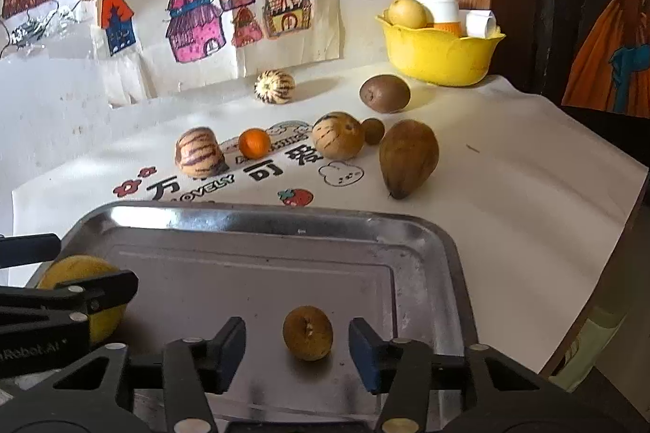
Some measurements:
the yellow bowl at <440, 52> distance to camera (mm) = 420
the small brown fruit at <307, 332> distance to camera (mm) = 174
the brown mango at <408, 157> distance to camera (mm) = 273
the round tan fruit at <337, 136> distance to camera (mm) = 314
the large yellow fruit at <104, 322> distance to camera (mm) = 178
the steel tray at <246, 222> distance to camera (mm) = 271
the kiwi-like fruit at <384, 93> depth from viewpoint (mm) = 392
